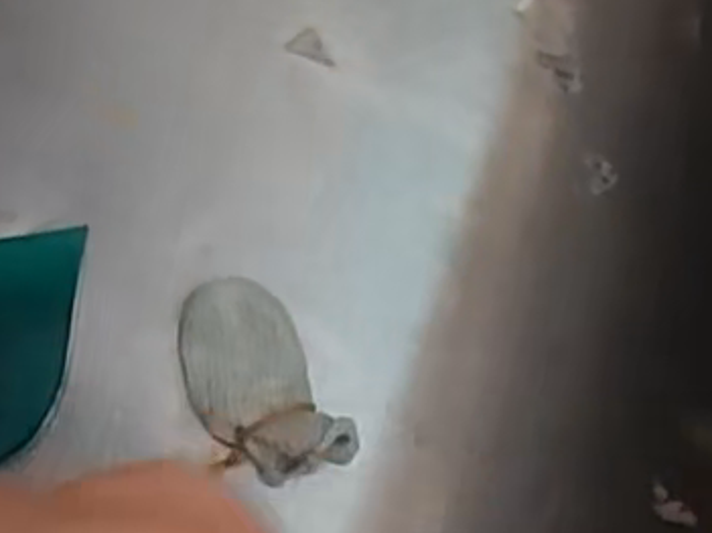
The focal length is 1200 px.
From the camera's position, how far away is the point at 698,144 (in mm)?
330

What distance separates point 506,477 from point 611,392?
36 mm

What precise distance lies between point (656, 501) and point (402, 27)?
0.142 metres

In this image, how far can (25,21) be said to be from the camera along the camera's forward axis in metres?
0.324

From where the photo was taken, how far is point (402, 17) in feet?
1.097

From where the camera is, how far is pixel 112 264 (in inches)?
12.38

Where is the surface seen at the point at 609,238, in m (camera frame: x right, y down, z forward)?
(0.067, -0.008, 0.328)

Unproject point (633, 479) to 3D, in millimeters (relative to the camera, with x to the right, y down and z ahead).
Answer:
(70, 54, 315)

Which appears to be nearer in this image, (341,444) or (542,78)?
(341,444)

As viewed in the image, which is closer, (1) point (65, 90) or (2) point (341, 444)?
(2) point (341, 444)

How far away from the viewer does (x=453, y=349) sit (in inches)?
12.48

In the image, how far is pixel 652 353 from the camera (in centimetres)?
32.3

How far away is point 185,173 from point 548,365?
4.27 inches

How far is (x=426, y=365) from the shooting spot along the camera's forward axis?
0.315 meters

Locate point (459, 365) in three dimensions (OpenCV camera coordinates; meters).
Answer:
(0.027, 0.026, 0.317)

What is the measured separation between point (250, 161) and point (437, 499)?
0.331ft

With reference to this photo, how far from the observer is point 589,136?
0.332 metres

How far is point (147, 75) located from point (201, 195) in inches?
1.50

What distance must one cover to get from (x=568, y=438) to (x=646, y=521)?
0.089ft

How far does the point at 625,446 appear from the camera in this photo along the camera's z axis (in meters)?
0.317
